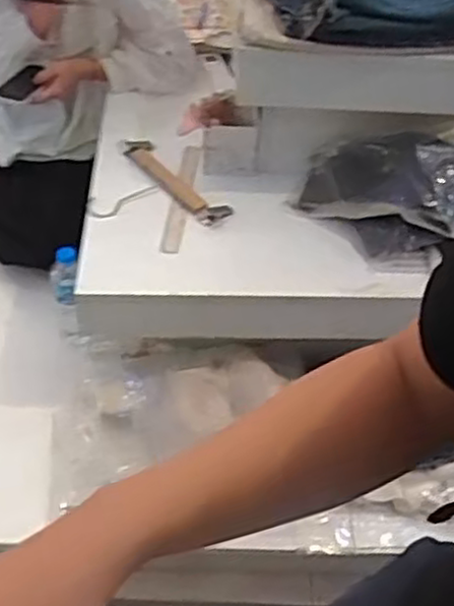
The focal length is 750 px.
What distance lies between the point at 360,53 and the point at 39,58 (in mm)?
733

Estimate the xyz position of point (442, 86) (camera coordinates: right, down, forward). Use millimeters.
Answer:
(336, -336, 1131)

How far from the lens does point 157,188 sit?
1.30 metres

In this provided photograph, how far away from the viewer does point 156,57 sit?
1.52 m

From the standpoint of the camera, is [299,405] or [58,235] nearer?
[299,405]

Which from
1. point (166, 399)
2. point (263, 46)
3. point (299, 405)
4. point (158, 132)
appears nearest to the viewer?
point (299, 405)

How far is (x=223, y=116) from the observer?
4.214ft

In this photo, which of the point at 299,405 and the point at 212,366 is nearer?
the point at 299,405

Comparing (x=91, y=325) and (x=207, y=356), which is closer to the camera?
(x=91, y=325)

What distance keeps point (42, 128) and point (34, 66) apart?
12.8cm

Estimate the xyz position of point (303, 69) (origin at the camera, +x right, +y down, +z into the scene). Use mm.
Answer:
(112, -343, 1075)

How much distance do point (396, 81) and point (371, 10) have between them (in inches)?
4.79

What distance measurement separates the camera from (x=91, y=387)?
1.24 m

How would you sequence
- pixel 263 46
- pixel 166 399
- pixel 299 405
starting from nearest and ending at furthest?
1. pixel 299 405
2. pixel 263 46
3. pixel 166 399

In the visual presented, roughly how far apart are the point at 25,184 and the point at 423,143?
2.740 feet

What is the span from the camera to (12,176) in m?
1.57

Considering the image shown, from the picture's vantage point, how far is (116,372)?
126.1 centimetres

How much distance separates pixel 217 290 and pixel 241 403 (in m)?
0.20

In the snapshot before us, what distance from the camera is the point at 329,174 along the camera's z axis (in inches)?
48.75

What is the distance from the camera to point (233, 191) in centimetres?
131.0

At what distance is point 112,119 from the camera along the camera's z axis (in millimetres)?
1429

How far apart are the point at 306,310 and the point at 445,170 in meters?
0.31

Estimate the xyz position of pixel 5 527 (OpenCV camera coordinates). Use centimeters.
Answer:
(-34.0, 34.3, 119.0)
